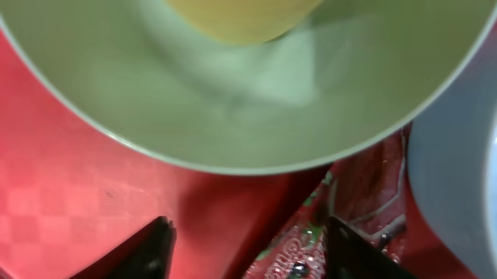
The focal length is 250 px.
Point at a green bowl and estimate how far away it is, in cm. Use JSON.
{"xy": [269, 108], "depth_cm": 10.1}
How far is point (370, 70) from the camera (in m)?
0.082
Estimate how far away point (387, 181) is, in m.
0.106
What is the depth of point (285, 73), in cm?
10.2
